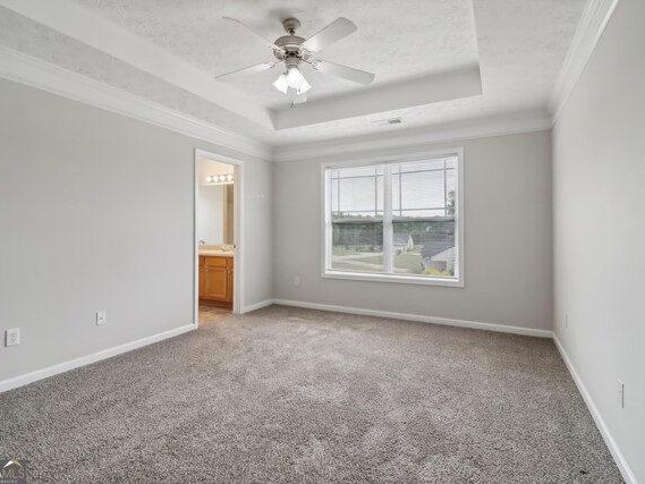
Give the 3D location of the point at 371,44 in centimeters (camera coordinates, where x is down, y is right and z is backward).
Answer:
(-167, 41, -289)

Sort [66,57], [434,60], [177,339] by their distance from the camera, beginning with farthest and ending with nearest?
1. [177,339]
2. [434,60]
3. [66,57]

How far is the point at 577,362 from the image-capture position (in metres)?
2.70

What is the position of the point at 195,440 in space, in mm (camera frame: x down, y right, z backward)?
(1138, -730, -1939)

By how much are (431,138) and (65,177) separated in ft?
13.2

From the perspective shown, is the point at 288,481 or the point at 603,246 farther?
the point at 603,246

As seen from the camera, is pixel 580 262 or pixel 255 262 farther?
pixel 255 262

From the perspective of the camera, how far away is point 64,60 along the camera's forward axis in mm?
2618

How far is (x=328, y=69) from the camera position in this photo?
266cm

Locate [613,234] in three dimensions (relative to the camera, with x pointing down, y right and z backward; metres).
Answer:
(-0.04, 1.57, -1.87)

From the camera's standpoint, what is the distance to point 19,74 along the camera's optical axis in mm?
2542

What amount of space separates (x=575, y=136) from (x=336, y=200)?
10.3 ft

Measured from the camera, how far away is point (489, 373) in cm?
291

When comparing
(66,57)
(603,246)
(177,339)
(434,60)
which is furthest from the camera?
(177,339)

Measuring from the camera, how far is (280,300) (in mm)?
5593

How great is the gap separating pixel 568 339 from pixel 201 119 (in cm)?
439

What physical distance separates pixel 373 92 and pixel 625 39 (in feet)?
7.97

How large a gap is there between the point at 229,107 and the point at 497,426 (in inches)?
148

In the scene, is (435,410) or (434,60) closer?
(435,410)

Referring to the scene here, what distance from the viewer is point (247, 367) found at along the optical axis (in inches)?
118

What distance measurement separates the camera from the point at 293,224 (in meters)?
5.49

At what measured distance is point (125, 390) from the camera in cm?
255

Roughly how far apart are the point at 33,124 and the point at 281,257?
354cm
